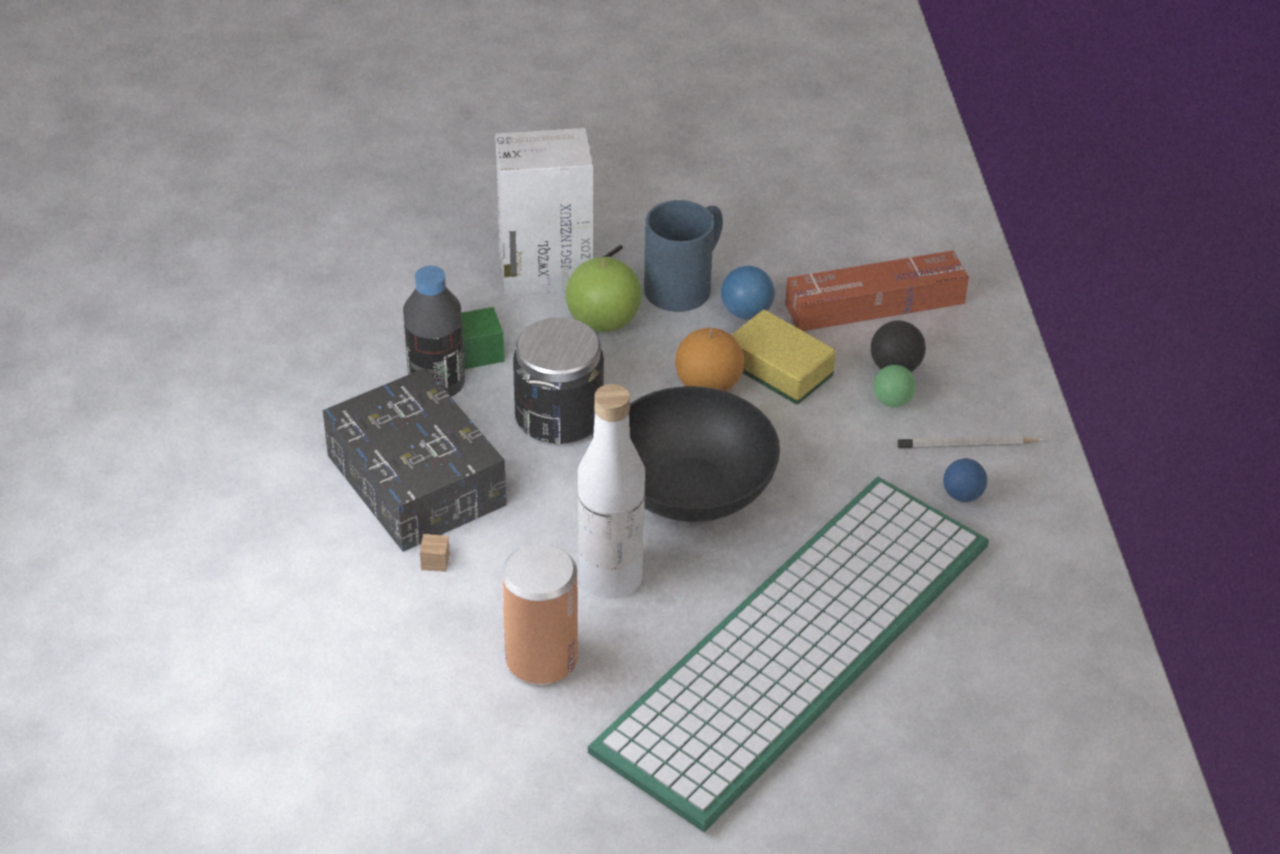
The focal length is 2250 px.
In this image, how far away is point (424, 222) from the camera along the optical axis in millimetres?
2485

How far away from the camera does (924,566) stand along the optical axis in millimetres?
2105

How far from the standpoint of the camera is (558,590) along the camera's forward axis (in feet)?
6.36

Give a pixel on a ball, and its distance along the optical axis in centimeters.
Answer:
(898, 345), 227.8 centimeters

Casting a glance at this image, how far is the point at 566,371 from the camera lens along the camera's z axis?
2.17 m

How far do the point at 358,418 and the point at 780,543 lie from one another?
42.3cm

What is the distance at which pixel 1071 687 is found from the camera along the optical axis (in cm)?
202.5

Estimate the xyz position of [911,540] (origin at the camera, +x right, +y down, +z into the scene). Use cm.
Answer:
(25.7, 10.7, 212.8)

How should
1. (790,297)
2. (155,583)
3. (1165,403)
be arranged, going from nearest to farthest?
(155,583) → (790,297) → (1165,403)

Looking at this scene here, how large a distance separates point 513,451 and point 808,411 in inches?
11.91

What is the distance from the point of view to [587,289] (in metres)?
2.31

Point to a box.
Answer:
(876, 290)

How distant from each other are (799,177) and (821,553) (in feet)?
1.95

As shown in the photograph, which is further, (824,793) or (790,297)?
(790,297)

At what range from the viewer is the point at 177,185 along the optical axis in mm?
2526

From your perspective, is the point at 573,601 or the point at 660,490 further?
the point at 660,490

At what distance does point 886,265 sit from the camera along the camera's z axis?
238.4cm

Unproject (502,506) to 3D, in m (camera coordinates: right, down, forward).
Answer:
(-0.133, 0.077, 2.172)

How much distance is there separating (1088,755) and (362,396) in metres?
0.77
